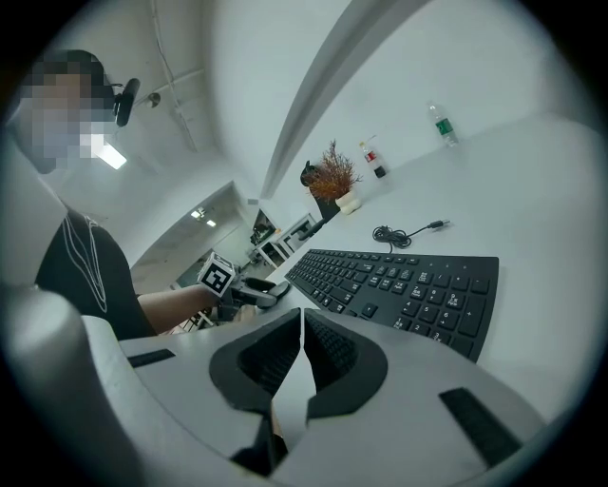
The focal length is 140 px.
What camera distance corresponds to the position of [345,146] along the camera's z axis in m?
0.882

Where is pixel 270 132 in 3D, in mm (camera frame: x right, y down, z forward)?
(-303, -987, 1110)

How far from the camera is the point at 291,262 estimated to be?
56.2cm

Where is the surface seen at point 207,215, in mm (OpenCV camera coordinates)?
(-3464, -920, 4582)

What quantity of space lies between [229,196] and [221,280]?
16.088ft

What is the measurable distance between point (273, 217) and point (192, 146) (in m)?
2.267

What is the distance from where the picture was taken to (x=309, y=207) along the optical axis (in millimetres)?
1866

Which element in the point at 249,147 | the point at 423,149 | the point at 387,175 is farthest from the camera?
the point at 249,147

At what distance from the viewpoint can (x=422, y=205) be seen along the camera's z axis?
0.864ft

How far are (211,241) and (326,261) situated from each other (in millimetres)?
5406

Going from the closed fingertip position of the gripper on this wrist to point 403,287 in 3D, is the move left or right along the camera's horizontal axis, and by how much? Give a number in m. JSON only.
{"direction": "right", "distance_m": 0.119}

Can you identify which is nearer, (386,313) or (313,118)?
(386,313)

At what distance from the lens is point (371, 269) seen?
0.199 m

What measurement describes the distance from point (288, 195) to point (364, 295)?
2078 mm

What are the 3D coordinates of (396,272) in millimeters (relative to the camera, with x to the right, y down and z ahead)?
(117, 40, 160)

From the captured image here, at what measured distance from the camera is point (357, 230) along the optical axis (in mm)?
396

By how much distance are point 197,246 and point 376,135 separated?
5.652m

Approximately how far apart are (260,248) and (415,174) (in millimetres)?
3055

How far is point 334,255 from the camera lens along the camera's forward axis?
1.046ft

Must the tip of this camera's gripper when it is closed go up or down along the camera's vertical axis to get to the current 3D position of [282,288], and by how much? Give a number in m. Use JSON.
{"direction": "down", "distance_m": 0.076}

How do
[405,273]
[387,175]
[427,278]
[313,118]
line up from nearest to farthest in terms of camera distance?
[427,278] → [405,273] → [387,175] → [313,118]

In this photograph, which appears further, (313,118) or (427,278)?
(313,118)

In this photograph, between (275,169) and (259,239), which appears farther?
(259,239)

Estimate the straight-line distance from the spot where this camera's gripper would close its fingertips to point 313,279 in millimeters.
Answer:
205

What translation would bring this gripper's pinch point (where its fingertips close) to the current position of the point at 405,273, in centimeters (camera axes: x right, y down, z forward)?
(13.0, -1.4, 4.4)

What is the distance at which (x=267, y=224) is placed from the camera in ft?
11.671

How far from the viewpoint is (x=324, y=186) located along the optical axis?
0.549m
